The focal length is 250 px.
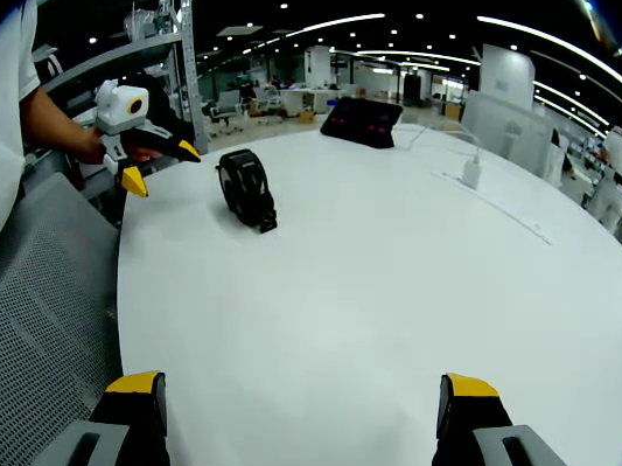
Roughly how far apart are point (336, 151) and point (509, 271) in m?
0.445

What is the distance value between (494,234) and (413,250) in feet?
0.470

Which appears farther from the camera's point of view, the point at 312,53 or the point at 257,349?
the point at 312,53

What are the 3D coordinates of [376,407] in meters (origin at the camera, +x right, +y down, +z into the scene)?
(0.043, 0.110, 0.126)

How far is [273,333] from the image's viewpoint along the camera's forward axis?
174 mm

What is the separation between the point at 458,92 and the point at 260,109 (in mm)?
4336

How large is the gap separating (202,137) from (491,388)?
1216 millimetres

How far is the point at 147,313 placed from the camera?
0.186 meters

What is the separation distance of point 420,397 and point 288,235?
8.53 inches

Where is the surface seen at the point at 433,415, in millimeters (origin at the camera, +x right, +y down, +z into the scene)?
(82, 117, 115)

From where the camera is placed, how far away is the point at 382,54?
4.685 meters

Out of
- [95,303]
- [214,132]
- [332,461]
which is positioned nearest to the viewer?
[332,461]

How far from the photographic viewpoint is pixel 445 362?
0.146 metres

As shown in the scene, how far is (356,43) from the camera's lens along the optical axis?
4633 millimetres

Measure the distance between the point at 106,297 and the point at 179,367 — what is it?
16.9 cm

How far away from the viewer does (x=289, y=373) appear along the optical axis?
0.148 m

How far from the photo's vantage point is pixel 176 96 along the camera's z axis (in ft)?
3.348

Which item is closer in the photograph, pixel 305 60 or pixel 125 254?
pixel 125 254

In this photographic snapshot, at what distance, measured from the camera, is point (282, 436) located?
0.111m

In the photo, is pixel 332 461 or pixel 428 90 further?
pixel 428 90

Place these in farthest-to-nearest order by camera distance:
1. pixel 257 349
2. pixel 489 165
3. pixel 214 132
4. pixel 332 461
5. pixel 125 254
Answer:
pixel 214 132, pixel 489 165, pixel 125 254, pixel 257 349, pixel 332 461

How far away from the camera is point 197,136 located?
0.992 metres

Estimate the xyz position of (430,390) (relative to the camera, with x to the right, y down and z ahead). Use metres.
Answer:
(0.083, 0.106, 0.130)
